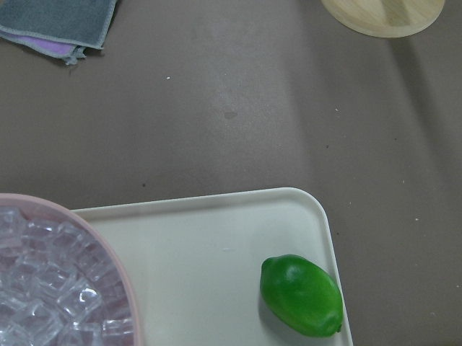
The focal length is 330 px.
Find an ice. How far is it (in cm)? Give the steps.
Pixel: (82, 298)
Endpoints: (66, 312), (94, 288)
Size in the image = √((94 - 66)² + (312 - 288)²) = 37 px
Actual size ≈ 2.7 cm
Distance = focal length · actual size / size in the image = 330 · 2.7 / 37 = 24.1 cm
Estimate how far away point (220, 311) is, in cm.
28.5
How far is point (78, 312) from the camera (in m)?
0.23
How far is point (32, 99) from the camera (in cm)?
35.8
